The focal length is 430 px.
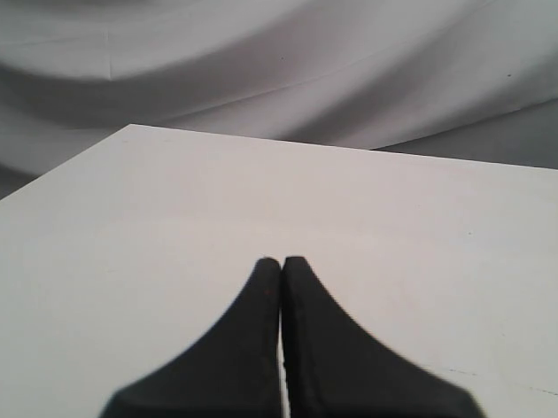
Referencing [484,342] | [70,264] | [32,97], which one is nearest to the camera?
[484,342]

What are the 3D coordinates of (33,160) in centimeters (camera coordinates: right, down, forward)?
(-63.8, -12.6, 113.6)

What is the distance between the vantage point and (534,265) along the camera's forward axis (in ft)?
1.475

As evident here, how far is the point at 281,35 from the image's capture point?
0.850 m

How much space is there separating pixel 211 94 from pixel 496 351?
2.526 feet

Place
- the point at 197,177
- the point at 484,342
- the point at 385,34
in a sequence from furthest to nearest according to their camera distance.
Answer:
the point at 385,34
the point at 197,177
the point at 484,342

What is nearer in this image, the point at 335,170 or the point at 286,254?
the point at 286,254

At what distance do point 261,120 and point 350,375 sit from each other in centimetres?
92.3

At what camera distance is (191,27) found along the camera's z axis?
0.887 m

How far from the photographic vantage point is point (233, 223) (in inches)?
20.04

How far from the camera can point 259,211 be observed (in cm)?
53.5

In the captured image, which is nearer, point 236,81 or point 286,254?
point 286,254

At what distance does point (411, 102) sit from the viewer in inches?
34.82

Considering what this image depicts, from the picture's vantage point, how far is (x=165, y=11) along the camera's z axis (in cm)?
89.1

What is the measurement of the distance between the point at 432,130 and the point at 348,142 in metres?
0.176

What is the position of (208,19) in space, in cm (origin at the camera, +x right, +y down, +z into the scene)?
(-14.3, -38.3, 87.2)

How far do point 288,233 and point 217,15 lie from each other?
57.2 cm

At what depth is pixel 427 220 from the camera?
51.9cm

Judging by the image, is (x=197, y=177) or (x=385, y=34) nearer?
(x=197, y=177)

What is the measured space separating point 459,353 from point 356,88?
635 millimetres

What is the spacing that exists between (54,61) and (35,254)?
691mm

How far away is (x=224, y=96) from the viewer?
951 millimetres

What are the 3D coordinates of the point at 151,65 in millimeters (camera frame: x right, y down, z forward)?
(-278, -312, 937)
